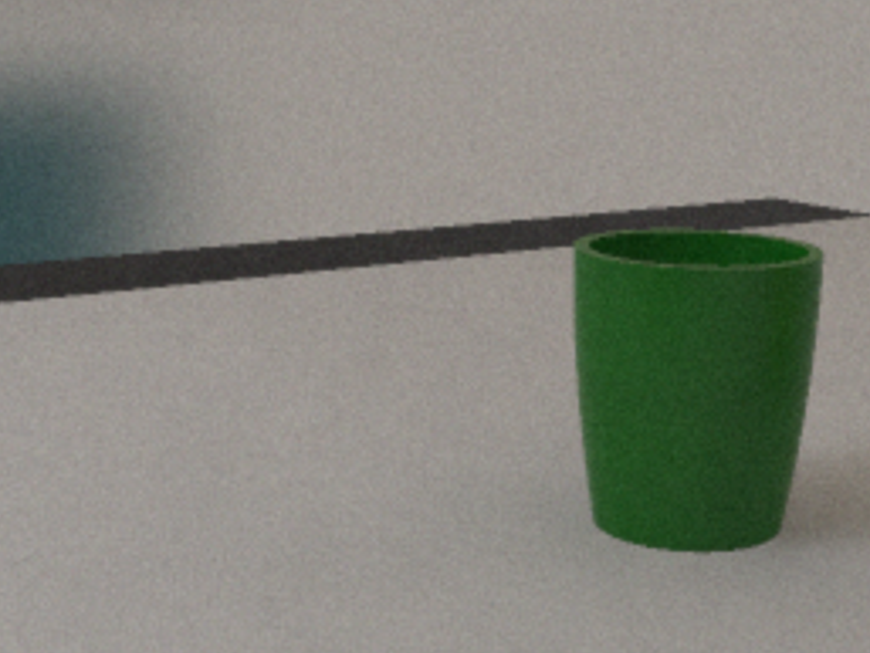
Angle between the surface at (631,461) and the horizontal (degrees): 82
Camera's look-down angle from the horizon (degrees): 12
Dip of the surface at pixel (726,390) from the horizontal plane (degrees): 85
